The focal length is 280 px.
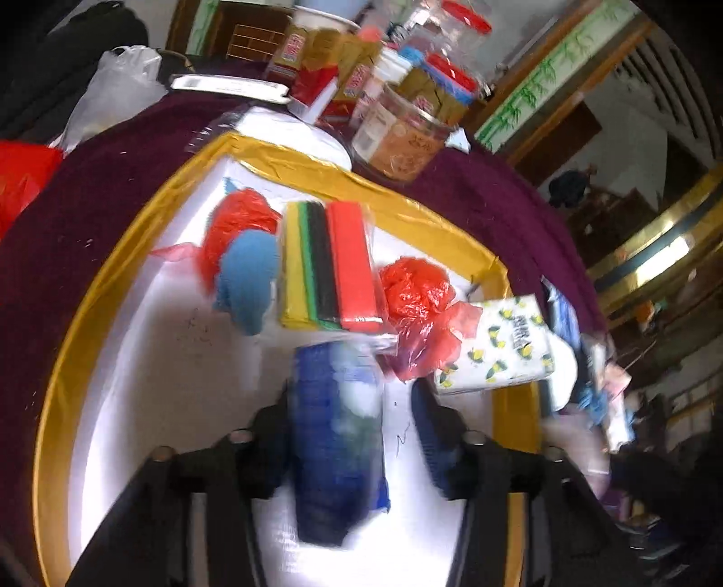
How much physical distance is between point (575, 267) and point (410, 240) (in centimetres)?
55.3

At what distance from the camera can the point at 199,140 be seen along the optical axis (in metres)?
0.162

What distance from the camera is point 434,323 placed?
5.64 inches

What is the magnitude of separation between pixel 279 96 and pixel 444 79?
0.531 feet

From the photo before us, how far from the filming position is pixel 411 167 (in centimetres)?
23.8

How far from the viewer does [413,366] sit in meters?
0.136

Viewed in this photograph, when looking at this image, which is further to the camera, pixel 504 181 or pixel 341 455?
pixel 504 181

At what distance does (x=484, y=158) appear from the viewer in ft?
1.577

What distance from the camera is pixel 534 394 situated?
0.473 feet

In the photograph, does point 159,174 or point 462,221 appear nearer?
point 159,174

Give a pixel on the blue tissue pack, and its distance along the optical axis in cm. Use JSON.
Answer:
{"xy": [336, 443], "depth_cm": 8.2}

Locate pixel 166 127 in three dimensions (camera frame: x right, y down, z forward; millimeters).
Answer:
(-155, -150, 149)

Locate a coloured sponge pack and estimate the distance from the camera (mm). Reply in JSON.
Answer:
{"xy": [329, 262], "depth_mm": 146}

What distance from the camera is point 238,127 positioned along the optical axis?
0.611ft

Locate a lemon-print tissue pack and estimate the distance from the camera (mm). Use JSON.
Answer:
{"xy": [496, 343], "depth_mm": 145}

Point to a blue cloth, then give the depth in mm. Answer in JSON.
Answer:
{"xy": [248, 276], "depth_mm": 113}

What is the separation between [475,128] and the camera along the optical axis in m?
0.905

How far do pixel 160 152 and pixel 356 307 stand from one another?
0.604 feet

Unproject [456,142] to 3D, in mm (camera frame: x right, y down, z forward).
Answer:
(179, -306, 411)

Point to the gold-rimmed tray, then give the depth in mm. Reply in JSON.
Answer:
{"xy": [135, 226], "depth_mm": 82}

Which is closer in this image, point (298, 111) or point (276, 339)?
point (276, 339)

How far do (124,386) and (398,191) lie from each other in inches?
10.33
